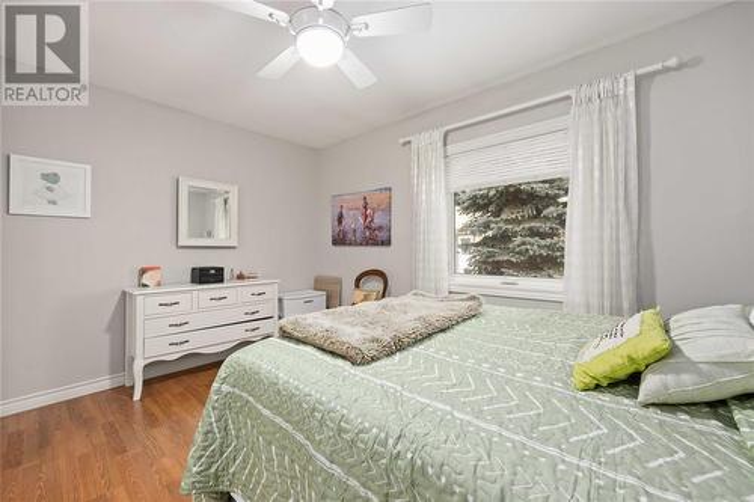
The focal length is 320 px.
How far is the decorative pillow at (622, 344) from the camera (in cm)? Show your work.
Endpoints: (572, 378), (666, 328)
Real size: about 31.3 cm
Size in the image = sqrt((666 - 572)^2 + (378 - 328)^2) = 106 px
Distance from the camera = focal length * real size / size in the image = 320 * 31.3 / 106 = 94.5 cm
